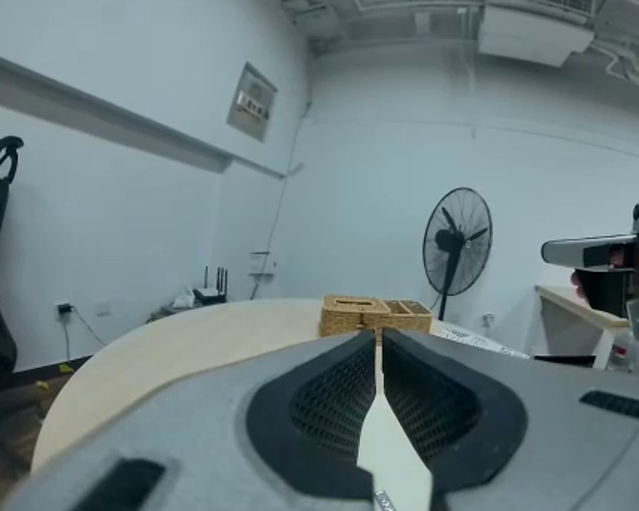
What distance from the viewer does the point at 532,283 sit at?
1.413 metres

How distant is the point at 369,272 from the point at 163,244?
164.2cm

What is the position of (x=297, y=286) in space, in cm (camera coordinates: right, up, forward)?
(-22.5, -31.7, 238.4)

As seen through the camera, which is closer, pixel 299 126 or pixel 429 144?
pixel 429 144

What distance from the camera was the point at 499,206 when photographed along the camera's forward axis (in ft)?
4.881

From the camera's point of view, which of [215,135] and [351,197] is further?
[351,197]

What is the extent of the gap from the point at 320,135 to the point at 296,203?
769 mm

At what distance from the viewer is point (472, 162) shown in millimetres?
1547

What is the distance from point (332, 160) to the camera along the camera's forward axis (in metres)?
2.122

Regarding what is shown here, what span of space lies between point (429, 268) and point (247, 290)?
5.431 ft

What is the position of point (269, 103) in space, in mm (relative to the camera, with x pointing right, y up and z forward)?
(-516, 1356, 1806)

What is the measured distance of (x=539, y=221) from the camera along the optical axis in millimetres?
1334

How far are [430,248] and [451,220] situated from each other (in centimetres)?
33.7

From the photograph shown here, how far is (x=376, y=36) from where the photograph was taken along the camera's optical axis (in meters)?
1.680

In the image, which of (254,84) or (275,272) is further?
(275,272)

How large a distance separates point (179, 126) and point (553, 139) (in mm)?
2968

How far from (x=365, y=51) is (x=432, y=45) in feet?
2.471

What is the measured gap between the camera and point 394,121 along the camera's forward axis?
5.947ft

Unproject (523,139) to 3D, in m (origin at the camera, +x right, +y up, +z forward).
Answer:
(1.774, 0.990, 1.303)

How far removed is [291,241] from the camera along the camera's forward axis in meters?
2.372

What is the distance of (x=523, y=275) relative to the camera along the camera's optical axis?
1.447 m
